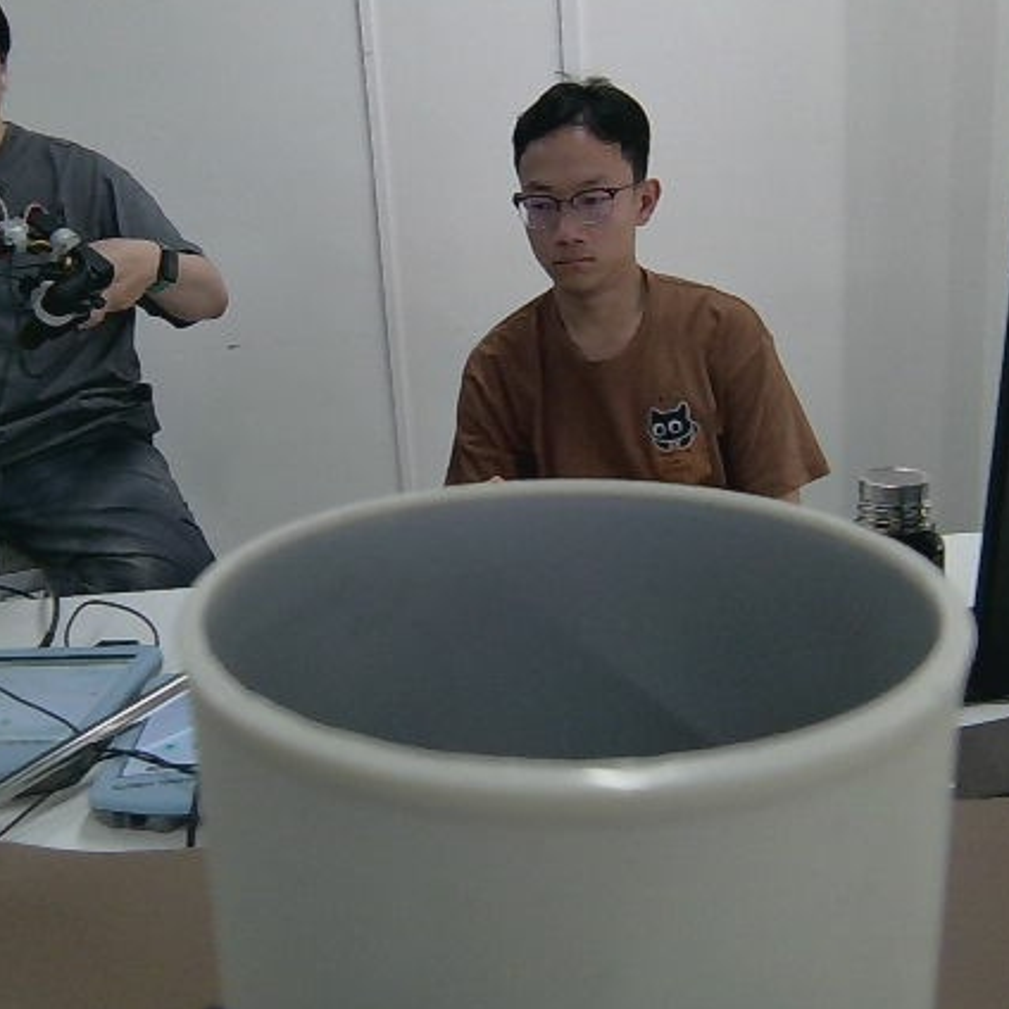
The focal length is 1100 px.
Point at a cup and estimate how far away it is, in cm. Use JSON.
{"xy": [424, 707], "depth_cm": 15.8}
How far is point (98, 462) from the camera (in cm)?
162.6
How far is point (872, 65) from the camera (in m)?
2.361
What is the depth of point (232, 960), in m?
0.109
